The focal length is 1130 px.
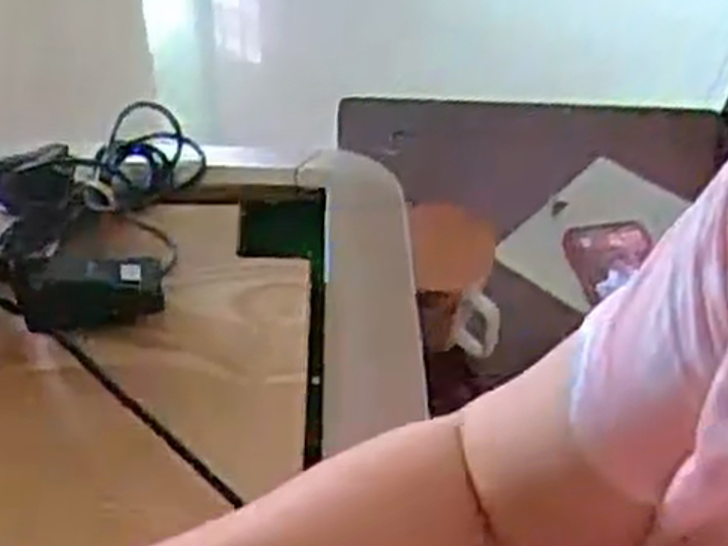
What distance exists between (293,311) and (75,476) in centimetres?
15.0

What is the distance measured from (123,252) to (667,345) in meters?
0.326

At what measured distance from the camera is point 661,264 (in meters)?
0.378

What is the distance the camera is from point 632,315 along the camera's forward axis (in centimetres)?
39.0

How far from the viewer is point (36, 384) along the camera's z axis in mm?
576

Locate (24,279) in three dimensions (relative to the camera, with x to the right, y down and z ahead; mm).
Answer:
(-182, 3, 587)

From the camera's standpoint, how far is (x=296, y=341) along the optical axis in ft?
1.998

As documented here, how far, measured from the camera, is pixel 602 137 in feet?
4.419

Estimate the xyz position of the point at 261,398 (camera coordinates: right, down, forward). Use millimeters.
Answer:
(-54, 66, 594)

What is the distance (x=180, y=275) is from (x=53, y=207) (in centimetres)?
8.3

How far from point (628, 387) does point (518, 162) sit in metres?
0.978

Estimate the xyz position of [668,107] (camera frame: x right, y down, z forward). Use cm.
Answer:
(33.0, -18.2, 135.2)

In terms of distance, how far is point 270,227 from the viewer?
67.2cm

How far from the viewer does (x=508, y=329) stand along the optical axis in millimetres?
1000

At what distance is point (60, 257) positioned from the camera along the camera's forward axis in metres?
0.591

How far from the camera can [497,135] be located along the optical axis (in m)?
1.327
